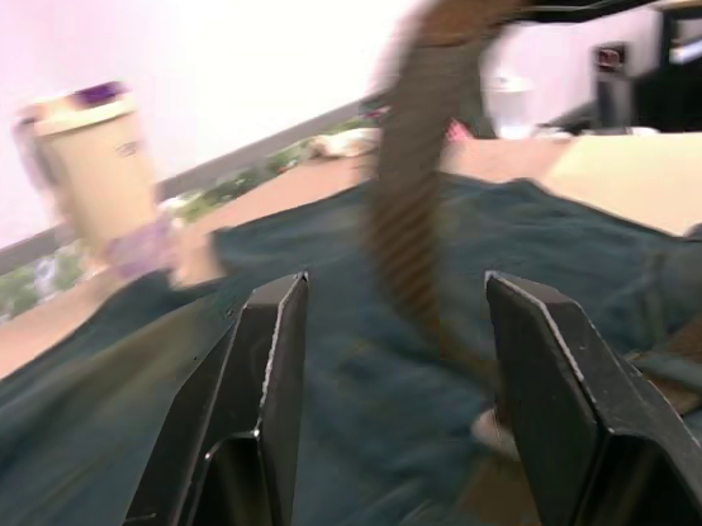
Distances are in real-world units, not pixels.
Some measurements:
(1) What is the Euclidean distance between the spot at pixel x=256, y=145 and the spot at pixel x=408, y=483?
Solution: approx. 0.777 m
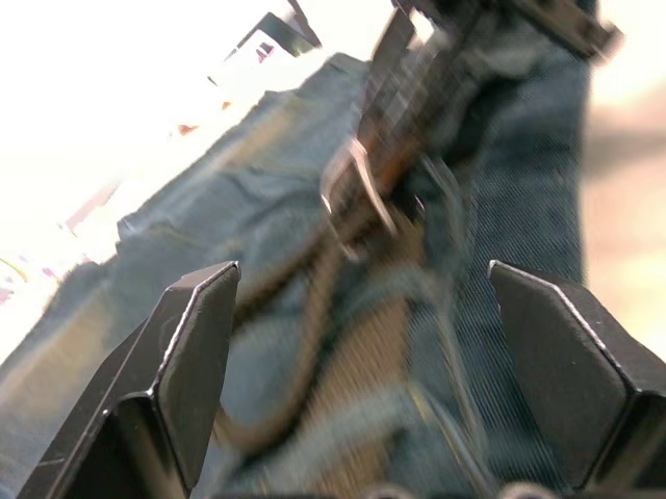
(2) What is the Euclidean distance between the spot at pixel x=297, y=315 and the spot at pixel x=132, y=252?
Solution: approx. 0.217 m
